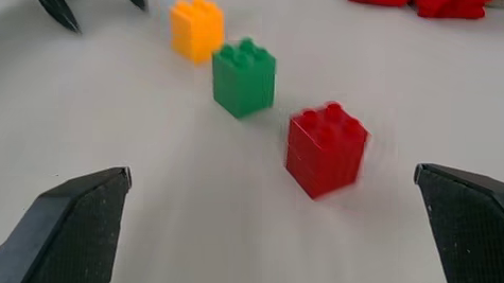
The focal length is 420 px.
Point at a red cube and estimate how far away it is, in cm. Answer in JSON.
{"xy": [326, 148], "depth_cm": 20.3}
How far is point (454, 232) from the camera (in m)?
0.085
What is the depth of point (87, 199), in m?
0.076
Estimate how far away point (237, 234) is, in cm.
20.7
